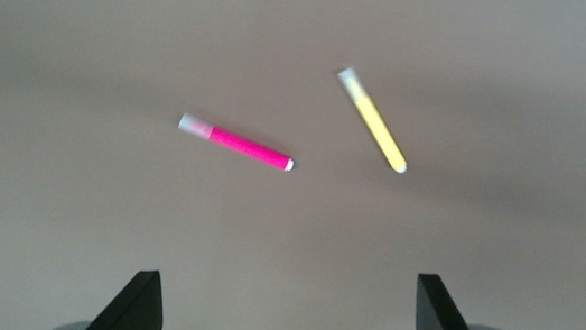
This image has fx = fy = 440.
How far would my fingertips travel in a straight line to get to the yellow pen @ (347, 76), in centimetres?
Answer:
31.8 cm away.
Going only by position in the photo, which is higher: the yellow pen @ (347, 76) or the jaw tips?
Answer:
The yellow pen @ (347, 76) is higher in the photo.
